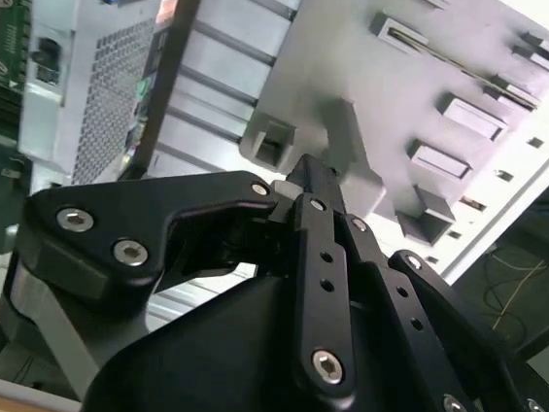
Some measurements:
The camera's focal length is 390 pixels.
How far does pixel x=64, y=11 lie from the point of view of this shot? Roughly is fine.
15 centimetres
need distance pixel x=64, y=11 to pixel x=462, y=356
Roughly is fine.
18 centimetres
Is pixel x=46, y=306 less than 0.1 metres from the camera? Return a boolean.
True
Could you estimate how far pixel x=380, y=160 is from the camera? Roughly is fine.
36 centimetres
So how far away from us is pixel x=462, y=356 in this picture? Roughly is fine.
10 centimetres
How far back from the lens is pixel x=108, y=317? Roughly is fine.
7 centimetres
